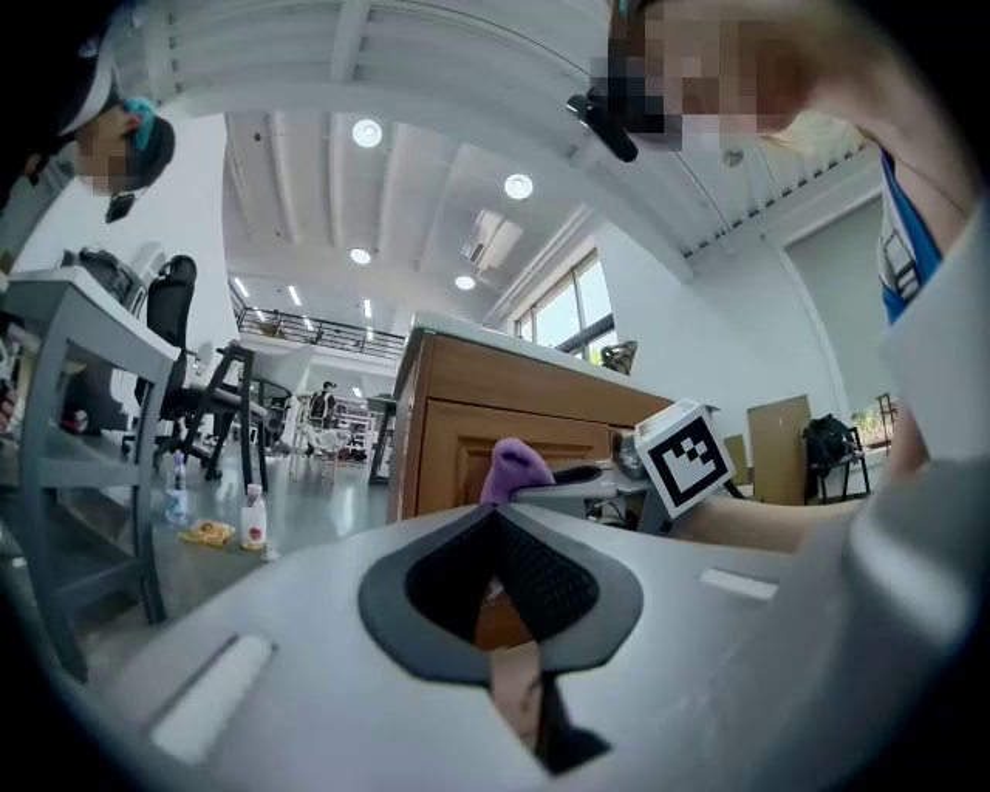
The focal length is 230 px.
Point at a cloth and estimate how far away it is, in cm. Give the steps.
Position in the image: (514, 463)
Endpoints: (497, 442), (517, 491)
Apparent size = sqrt((517 - 497)^2 + (491 - 442)^2) = 53 px
Actual size: about 5.2 cm
Depth = focal length * actual size / apparent size = 230 * 5.2 / 53 = 22.6 cm
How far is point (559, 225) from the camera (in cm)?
400.3
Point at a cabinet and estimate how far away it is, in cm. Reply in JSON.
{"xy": [466, 413], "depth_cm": 24.5}
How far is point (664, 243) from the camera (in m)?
1.868
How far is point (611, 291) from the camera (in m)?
3.376
